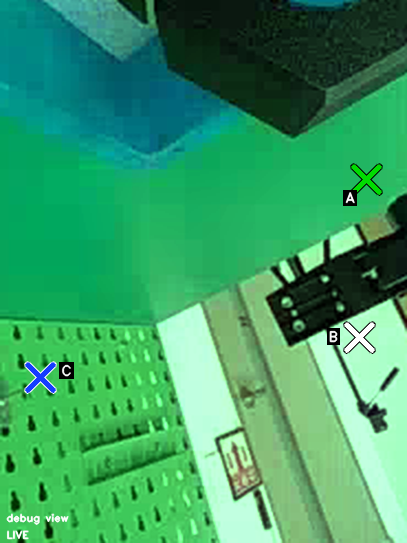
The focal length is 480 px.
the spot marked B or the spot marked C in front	the spot marked C
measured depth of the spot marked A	81.9 cm
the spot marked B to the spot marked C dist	217.5 cm
